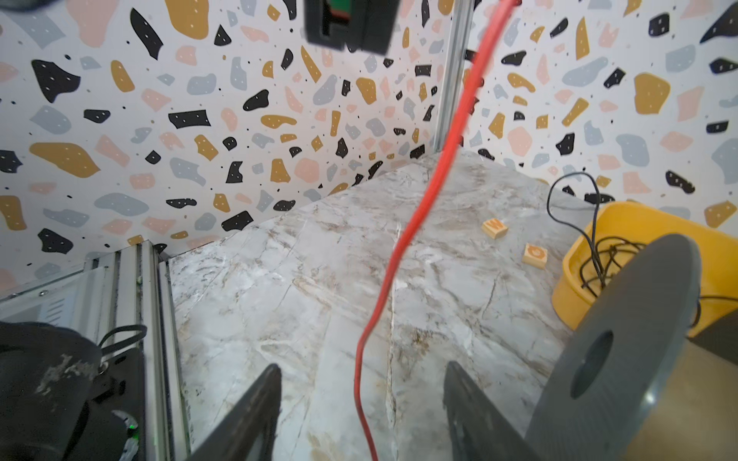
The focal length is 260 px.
**Question:** Which has more distance from the camera: pixel x=274, y=279 or pixel x=595, y=326?
**Answer:** pixel x=274, y=279

**Question:** Tell which is farther away: pixel x=196, y=42 or pixel x=384, y=16.
**Answer:** pixel x=196, y=42

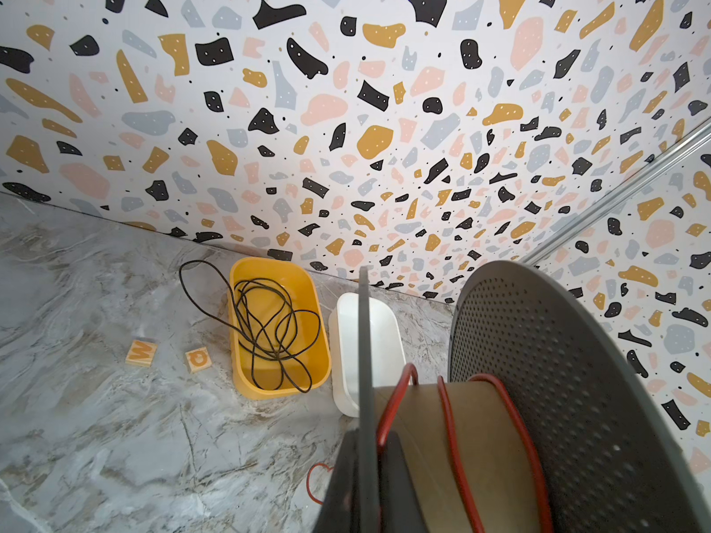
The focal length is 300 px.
**Question:** Which has more distance from the camera: pixel x=553, y=492 or pixel x=194, y=252?
**Answer:** pixel x=194, y=252

**Question:** Tell which is farther away: pixel x=301, y=462 or pixel x=535, y=180.
**Answer:** pixel x=535, y=180

